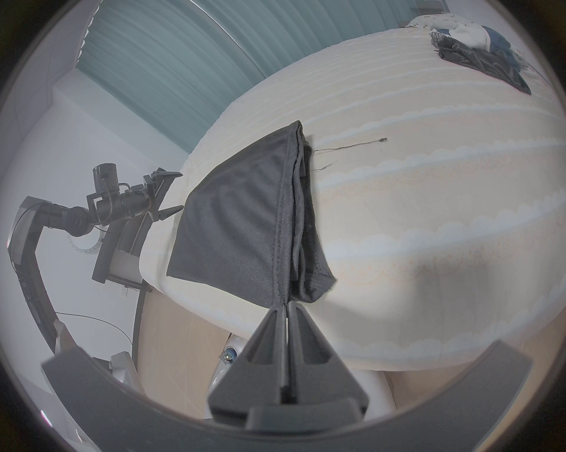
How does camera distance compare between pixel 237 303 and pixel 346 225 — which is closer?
pixel 346 225

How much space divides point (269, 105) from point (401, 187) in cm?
46.7

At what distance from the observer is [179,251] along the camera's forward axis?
0.25m

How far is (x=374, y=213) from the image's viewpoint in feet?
0.37

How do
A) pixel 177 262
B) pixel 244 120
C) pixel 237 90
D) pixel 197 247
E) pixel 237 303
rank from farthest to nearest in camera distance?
pixel 237 90, pixel 244 120, pixel 177 262, pixel 197 247, pixel 237 303

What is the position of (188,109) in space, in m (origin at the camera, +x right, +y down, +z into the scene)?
(-1.131, -1.407, 1.373)

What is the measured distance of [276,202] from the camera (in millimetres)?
155

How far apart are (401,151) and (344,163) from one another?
2.40 inches

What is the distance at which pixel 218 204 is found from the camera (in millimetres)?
223

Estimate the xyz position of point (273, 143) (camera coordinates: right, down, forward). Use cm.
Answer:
(-1.2, -11.3, 19.5)

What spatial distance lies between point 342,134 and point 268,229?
153mm

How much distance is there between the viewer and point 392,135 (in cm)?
12.9

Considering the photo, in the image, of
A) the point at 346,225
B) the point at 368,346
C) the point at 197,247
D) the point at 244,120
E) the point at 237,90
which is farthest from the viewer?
the point at 237,90

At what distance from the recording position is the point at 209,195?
260 millimetres

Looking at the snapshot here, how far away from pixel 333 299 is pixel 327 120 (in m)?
0.24

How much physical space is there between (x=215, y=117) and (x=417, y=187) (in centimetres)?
210.9

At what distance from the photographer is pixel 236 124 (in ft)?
1.61

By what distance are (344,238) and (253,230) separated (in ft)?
0.29

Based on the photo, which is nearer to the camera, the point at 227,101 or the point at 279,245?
the point at 279,245

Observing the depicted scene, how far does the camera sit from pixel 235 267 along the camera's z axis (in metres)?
0.15

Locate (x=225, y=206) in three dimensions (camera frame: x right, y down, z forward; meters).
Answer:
(-0.081, -0.027, 0.208)

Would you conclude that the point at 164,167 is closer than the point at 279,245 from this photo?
No

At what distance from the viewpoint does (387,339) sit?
7.4 centimetres
